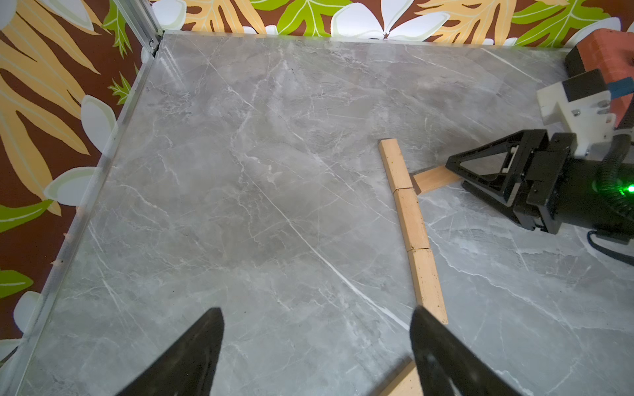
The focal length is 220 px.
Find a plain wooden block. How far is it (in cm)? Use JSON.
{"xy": [432, 179], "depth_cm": 30.7}
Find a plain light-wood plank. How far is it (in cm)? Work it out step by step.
Location: (399, 179)
Edges: (387, 139), (402, 188)
Size in pixels = sqrt((402 - 387)^2 + (188 - 139)^2) = 51 px
Physical size ≈ 7.4 cm
Distance from the camera = focal length * physical size / size in pixels = 220 * 7.4 / 51 = 31.9 cm
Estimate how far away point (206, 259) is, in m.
0.268
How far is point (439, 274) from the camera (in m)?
0.272
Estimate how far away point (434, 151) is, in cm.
34.1
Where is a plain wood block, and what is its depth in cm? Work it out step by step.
Location: (410, 216)
Edges: (404, 189), (418, 248)
Size in pixels = sqrt((418 - 404)^2 + (248 - 189)^2) = 61 px
Physical size ≈ 7.3 cm
Distance from the camera = focal length * physical size / size in pixels = 220 * 7.3 / 61 = 26.3 cm
